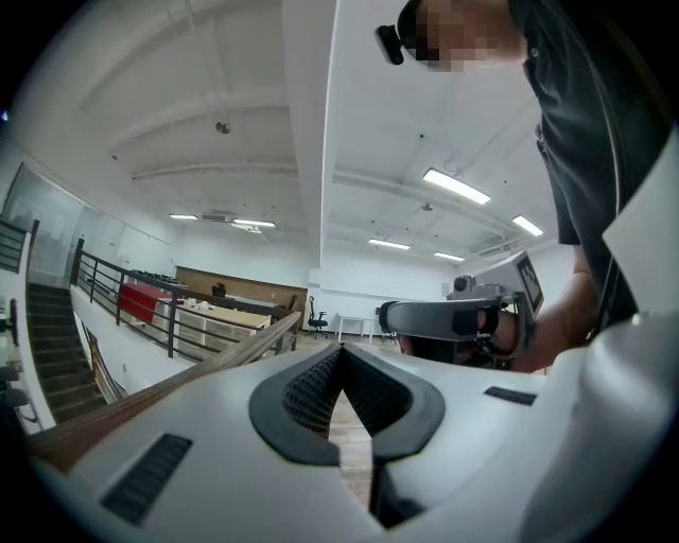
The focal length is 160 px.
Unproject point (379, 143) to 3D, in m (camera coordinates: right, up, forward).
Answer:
(0.639, 2.029, 2.189)

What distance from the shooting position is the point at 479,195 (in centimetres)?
178.8

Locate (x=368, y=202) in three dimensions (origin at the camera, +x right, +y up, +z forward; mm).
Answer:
(675, 1558, 3596)

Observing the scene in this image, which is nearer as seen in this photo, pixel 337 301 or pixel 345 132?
pixel 345 132

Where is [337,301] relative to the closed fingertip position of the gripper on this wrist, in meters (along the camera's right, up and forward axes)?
(-0.084, -1.107, 5.235)

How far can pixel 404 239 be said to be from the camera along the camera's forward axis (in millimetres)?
4821

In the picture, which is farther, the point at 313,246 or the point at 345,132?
the point at 313,246

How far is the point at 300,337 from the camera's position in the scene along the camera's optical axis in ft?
13.537

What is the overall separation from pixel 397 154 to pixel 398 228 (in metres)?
2.475

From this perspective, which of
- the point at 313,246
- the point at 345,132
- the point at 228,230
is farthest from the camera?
the point at 228,230

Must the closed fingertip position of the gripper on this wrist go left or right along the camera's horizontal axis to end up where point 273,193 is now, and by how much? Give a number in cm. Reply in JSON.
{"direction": "left", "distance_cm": 159.1}

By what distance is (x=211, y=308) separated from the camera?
6.452 feet

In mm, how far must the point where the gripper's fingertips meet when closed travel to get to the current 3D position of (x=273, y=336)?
649

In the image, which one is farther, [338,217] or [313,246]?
[338,217]

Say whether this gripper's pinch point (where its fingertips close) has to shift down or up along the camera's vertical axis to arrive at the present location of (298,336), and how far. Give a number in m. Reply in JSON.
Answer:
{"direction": "down", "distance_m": 1.892}

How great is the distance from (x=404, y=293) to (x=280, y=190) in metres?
5.157

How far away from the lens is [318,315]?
508.8 centimetres

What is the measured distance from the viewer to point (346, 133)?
206.8 cm

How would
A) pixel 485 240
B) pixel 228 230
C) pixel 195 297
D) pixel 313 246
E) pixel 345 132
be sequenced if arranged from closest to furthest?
1. pixel 195 297
2. pixel 345 132
3. pixel 313 246
4. pixel 485 240
5. pixel 228 230

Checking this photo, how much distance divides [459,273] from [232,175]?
8219 mm

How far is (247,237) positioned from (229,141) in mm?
3513

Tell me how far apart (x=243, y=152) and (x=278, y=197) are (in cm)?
137.2

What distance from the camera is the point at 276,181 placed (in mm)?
3045

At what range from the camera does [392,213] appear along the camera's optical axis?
3.889 meters

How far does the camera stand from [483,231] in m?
3.793

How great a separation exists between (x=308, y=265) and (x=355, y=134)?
403.2cm

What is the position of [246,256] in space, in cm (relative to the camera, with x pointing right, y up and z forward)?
(-321.1, 39.7, 503.4)
